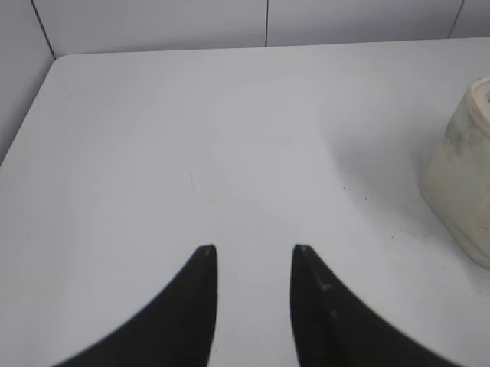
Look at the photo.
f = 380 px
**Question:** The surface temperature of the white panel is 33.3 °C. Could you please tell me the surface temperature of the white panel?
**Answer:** The surface temperature of the white panel is 33.3 °C.

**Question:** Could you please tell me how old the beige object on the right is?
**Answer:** I'm sorry, but I can't tell its age from the photo.

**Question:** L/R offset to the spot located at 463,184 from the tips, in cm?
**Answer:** 21.1 to the right

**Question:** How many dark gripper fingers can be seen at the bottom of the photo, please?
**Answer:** Two dark fingers.

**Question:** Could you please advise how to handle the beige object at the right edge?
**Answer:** Grip it gently and steadily.

